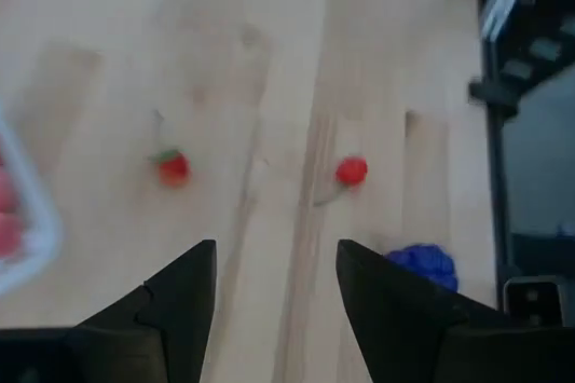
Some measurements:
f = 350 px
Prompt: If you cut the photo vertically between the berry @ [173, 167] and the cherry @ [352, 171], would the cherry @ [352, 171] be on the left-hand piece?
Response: No.

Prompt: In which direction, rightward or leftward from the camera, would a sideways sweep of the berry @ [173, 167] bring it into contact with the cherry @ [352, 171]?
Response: Rightward.

